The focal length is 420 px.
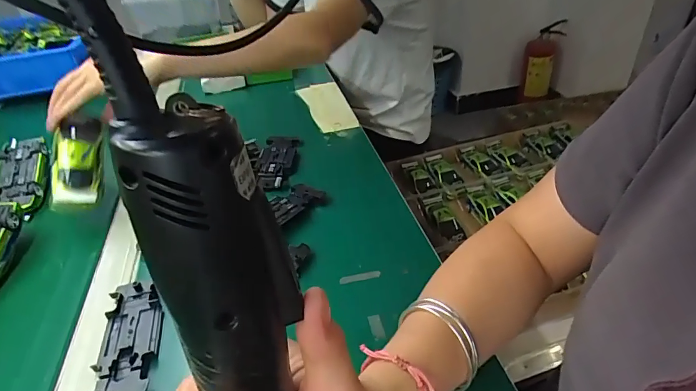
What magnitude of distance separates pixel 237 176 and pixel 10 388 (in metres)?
0.38

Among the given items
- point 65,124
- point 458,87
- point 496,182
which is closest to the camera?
point 65,124

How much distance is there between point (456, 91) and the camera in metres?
1.87

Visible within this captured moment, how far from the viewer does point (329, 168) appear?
54.9 centimetres

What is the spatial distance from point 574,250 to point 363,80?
2.052 feet

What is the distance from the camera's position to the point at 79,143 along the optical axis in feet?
1.65

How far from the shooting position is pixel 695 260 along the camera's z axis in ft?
0.63

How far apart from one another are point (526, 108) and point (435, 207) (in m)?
1.04

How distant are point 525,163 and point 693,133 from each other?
28.32 inches

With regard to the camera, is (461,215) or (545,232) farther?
(461,215)

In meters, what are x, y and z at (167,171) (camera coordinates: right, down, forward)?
(-0.049, -0.007, 0.113)

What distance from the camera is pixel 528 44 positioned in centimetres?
170.6

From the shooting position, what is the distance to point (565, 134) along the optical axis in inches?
38.91

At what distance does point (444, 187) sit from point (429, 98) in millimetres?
216

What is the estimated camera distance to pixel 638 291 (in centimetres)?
21.7

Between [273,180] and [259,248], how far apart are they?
39.3 cm

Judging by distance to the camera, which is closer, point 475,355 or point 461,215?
point 475,355

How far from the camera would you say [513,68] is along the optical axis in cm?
177.7

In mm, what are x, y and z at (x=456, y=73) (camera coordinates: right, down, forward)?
(476, -536, 1832)

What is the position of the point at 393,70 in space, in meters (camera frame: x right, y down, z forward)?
(0.094, -0.259, 0.863)

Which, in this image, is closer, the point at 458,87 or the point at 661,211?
the point at 661,211

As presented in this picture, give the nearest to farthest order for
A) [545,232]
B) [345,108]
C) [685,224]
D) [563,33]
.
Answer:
1. [685,224]
2. [545,232]
3. [345,108]
4. [563,33]

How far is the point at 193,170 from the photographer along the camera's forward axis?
0.12m
